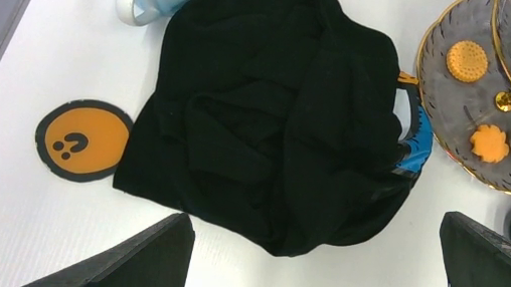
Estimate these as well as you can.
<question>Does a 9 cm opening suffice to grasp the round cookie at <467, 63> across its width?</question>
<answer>yes</answer>
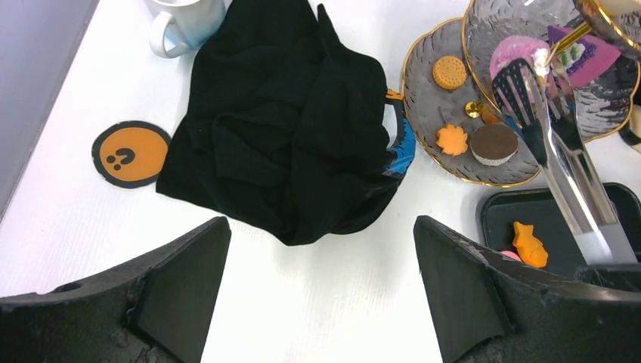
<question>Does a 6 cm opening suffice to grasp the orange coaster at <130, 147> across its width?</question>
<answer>no</answer>
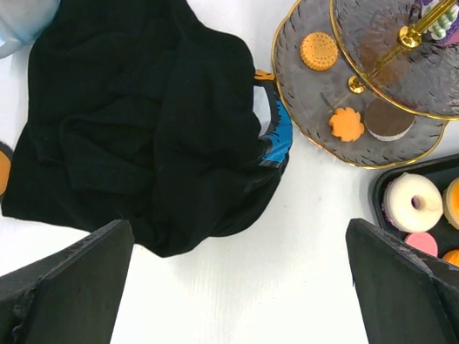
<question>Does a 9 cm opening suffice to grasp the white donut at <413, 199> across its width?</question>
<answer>yes</answer>
